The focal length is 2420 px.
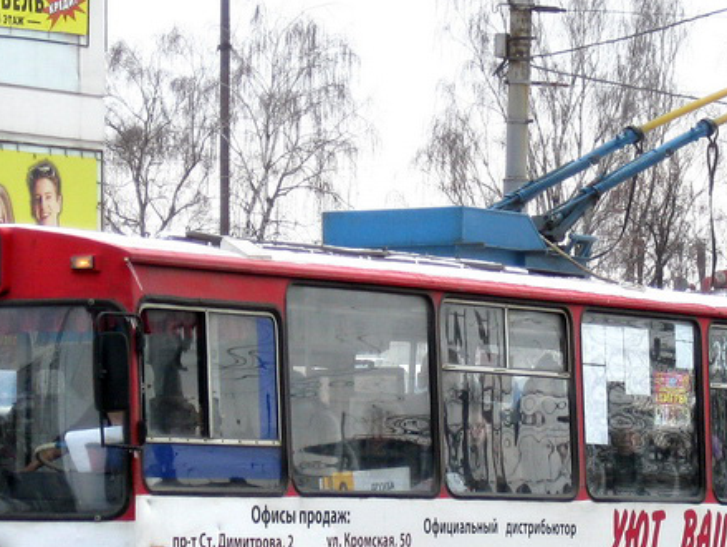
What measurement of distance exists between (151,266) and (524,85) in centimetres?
1088

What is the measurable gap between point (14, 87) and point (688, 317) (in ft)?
51.1

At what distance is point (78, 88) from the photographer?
94.3ft

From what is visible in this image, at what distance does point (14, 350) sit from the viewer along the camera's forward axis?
1041cm

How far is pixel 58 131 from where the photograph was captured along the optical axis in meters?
28.5

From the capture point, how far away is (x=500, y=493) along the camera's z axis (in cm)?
1229

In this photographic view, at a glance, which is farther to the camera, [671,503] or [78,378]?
[671,503]

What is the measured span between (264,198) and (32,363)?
37391 millimetres

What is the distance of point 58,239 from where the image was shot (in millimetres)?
10323

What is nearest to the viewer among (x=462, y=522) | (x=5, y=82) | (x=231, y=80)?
(x=462, y=522)

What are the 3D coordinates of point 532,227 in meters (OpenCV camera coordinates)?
(1.11, -0.30, 15.84)

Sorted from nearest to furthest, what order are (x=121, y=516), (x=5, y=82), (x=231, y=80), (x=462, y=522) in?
(x=121, y=516), (x=462, y=522), (x=5, y=82), (x=231, y=80)

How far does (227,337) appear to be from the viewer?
10683mm

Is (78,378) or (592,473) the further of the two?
(592,473)

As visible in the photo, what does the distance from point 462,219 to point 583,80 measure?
102ft

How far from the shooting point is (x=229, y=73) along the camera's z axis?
44.1 metres

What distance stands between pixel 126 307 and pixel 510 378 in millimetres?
2851

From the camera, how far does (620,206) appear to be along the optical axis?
45.4 meters

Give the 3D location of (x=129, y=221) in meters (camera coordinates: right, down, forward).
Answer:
(-4.73, -1.06, 49.32)

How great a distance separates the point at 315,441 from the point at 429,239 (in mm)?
4384

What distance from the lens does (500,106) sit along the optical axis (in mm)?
46196

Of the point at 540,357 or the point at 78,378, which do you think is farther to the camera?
the point at 540,357

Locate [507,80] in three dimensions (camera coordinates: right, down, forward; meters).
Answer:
(1.26, -1.69, 21.19)
